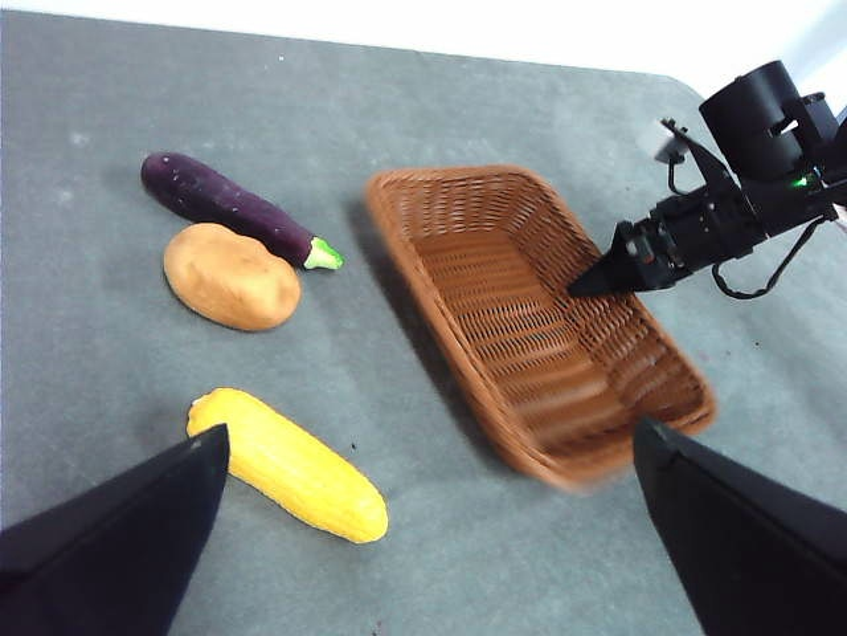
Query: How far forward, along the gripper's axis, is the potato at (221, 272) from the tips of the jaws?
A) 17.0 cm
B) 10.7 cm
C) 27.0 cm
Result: C)
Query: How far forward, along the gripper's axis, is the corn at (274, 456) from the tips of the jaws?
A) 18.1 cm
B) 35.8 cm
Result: A)
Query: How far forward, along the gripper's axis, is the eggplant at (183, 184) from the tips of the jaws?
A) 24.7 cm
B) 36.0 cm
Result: B)
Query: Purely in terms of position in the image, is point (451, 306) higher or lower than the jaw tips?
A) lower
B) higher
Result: B)
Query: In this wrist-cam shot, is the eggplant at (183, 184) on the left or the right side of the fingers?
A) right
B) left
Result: B)
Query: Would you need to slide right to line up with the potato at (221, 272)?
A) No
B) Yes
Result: A)
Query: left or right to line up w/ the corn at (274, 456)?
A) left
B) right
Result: A)
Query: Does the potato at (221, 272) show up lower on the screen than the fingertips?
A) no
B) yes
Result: A)
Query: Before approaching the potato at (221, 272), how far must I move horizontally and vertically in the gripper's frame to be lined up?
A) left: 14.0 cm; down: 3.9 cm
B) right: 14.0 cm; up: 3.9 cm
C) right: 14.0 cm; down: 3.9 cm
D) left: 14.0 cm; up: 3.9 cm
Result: A)
